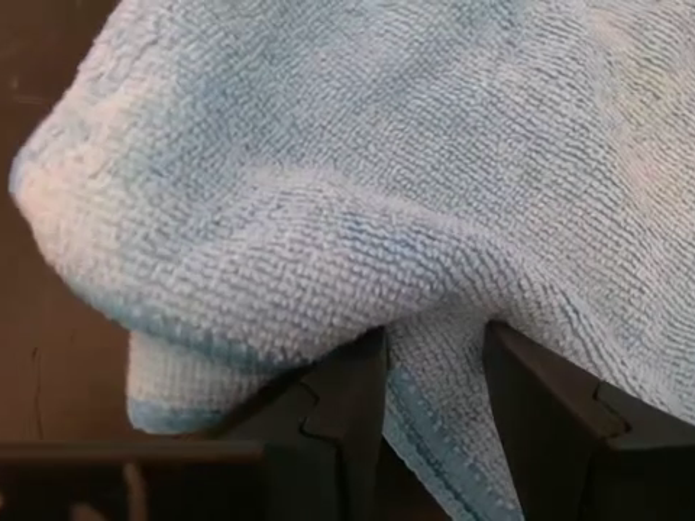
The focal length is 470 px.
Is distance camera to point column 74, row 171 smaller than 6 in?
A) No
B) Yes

B

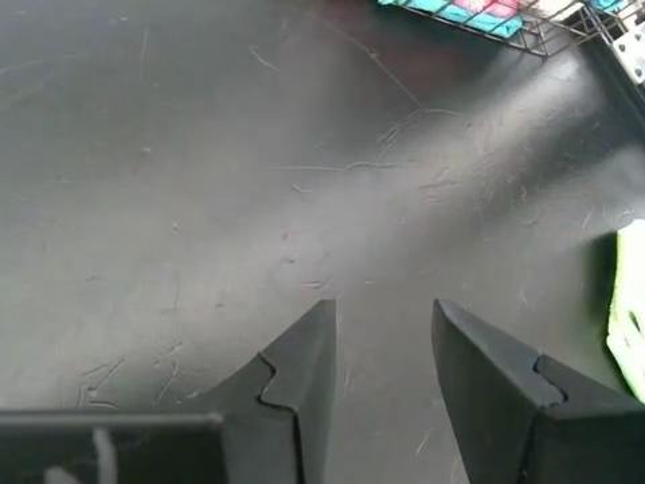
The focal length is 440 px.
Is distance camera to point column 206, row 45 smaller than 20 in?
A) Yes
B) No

A

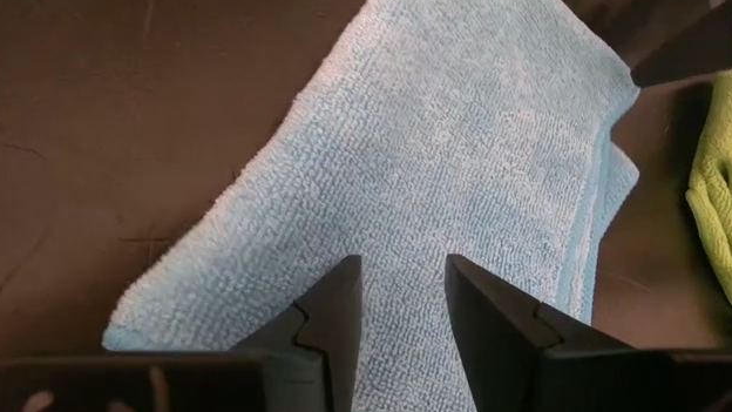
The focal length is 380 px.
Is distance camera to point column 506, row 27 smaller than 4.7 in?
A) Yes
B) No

B

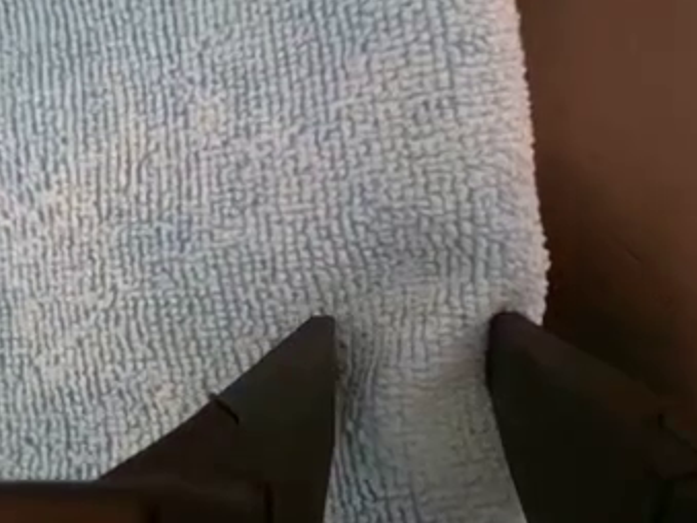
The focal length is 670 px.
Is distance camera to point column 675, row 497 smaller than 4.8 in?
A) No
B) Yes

B

